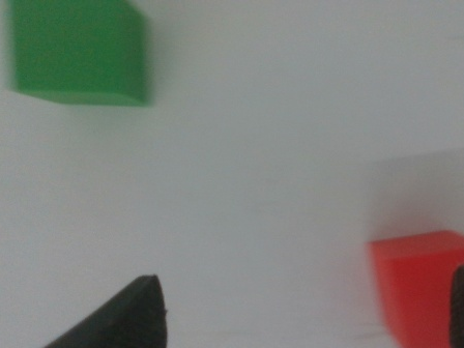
If you numbered the green cube at x=77, y=56 and the red cube at x=417, y=260 from right to left, which would get number 1: the red cube at x=417, y=260 or the green cube at x=77, y=56?
the red cube
In a pixel editor, which arrow, left or right, would you hold to drag a marker placed on the green cube at x=77, y=56 over to the red cube at x=417, y=260?
right
